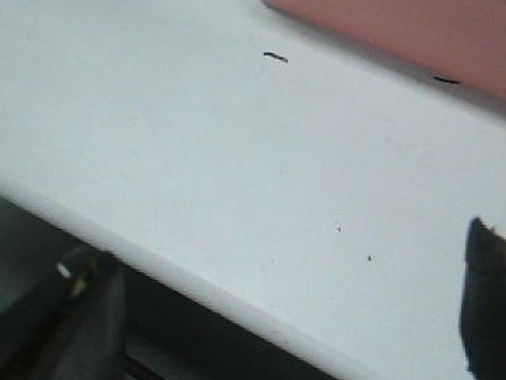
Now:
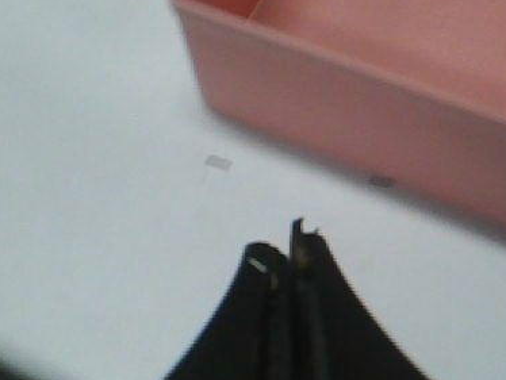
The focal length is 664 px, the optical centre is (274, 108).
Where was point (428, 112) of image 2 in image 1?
[503, 13]
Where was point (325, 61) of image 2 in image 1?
out of view
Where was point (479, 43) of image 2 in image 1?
out of view
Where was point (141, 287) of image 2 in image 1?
[199, 186]
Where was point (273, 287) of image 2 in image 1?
on the gripper
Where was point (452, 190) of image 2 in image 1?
out of view
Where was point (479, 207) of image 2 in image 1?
out of view
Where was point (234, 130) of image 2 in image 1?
[290, 27]
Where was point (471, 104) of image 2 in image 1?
out of view
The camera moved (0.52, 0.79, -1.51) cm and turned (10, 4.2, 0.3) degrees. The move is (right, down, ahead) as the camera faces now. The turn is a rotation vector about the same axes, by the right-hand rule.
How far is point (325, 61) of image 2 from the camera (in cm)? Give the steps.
Match in image 1: out of view, so can't triangulate
Estimated depth ≈ 31.9 cm
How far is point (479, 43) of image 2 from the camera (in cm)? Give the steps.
Match in image 1: out of view, so can't triangulate
Estimated depth ≈ 44.6 cm
